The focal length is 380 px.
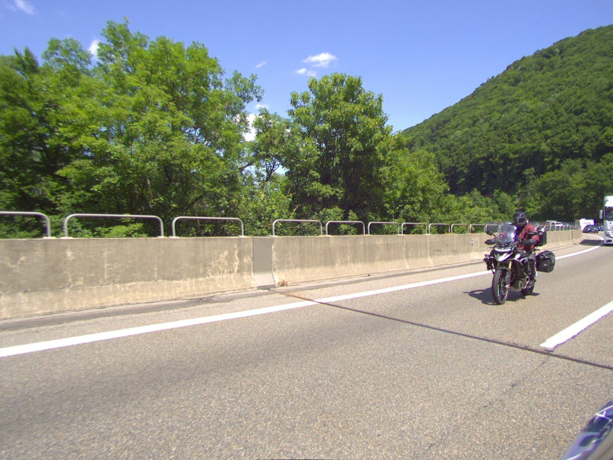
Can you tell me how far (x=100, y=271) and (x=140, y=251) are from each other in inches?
30.0

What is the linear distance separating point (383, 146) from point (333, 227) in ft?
17.7

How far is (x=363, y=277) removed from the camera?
10840mm

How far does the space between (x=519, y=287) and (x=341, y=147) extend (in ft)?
40.7

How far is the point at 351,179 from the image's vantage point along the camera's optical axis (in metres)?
22.4

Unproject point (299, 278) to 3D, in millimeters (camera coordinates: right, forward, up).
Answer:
(-182, 9551, -1155)

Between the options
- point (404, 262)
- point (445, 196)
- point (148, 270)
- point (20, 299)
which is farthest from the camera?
point (445, 196)

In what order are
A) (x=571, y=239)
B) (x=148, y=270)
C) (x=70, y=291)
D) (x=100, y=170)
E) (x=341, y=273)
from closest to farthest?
(x=70, y=291) → (x=148, y=270) → (x=341, y=273) → (x=100, y=170) → (x=571, y=239)

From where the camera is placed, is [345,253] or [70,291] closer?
[70,291]

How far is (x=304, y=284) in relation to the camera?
940 centimetres

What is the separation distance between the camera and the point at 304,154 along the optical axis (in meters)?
17.0

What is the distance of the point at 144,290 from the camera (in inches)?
277

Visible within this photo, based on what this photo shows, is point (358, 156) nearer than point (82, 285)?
No

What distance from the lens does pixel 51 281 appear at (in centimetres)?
617

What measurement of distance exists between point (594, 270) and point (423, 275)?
6470 mm

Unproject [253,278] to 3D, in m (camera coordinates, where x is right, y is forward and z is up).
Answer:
(-1.20, 8.69, -1.06)

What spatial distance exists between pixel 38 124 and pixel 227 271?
45.0 feet

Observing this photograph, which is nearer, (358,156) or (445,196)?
(358,156)

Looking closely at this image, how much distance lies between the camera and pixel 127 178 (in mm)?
11854

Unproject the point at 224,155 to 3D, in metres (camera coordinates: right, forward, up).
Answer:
(-3.90, 18.07, 3.44)

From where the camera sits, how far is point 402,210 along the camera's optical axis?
2228 centimetres

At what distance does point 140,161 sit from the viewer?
12084 millimetres

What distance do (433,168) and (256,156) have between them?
16.1 meters
